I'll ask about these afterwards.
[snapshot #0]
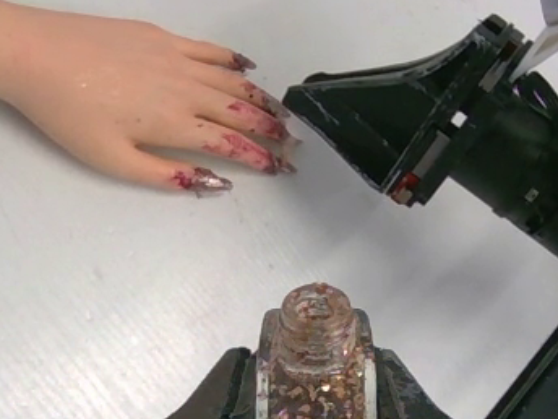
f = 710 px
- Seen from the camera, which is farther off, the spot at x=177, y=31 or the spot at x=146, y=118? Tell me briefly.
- Probably the spot at x=177, y=31.
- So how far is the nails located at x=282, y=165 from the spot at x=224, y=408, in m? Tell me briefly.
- approx 0.351 m
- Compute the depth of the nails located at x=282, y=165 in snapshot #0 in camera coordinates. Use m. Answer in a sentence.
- I'd estimate 0.453 m.
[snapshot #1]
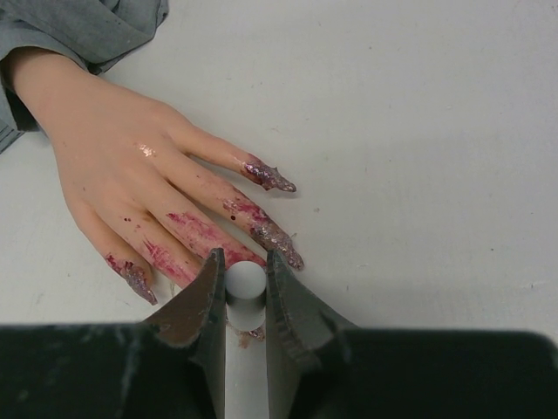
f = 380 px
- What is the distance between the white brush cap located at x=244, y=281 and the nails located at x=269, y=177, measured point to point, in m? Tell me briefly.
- roughly 0.068 m
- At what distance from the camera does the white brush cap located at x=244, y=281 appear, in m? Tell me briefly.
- Somewhere near 0.128 m.
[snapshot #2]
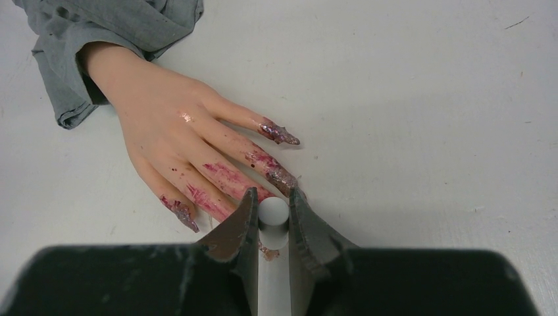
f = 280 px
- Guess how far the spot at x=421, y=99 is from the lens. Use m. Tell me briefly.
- 0.177 m, roughly.
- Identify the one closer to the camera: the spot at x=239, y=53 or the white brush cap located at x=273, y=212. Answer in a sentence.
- The white brush cap located at x=273, y=212 is closer to the camera.
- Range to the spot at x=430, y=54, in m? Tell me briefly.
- Looks like 0.185 m.
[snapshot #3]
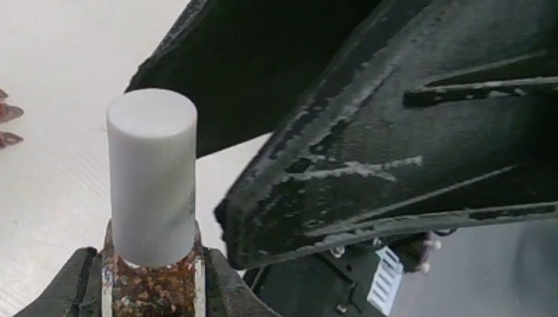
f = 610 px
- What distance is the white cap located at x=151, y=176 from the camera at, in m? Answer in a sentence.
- It's 0.101 m away.
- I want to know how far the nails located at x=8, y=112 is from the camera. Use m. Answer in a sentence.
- I'd estimate 0.438 m.
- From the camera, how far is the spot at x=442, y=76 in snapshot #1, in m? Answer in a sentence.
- Its depth is about 0.197 m.
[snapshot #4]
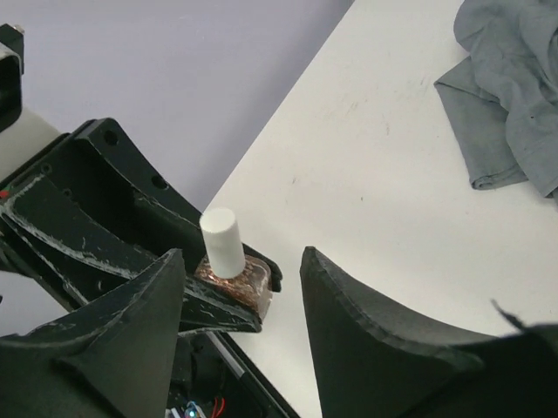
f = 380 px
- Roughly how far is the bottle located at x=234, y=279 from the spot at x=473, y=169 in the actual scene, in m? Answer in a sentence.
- They're about 0.385 m apart.
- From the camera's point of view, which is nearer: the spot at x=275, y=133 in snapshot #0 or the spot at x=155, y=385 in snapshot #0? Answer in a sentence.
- That would be the spot at x=155, y=385 in snapshot #0.
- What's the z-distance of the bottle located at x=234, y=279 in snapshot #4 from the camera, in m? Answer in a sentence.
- It's 0.170 m away.
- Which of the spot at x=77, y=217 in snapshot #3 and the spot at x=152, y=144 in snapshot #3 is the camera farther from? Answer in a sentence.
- The spot at x=77, y=217 in snapshot #3, it's more distant.
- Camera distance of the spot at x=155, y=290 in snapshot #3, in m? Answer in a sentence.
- It's about 0.112 m away.
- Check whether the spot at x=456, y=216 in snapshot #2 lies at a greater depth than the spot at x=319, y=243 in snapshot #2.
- yes
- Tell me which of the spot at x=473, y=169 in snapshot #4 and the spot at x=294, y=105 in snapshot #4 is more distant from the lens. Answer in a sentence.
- The spot at x=294, y=105 in snapshot #4 is more distant.
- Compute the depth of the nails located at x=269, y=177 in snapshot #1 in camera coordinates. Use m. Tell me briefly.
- Depth: 0.183 m.
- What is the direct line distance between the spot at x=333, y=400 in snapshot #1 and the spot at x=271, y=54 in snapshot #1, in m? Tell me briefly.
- About 0.231 m.
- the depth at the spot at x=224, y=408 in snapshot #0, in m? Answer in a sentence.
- The depth is 0.106 m.
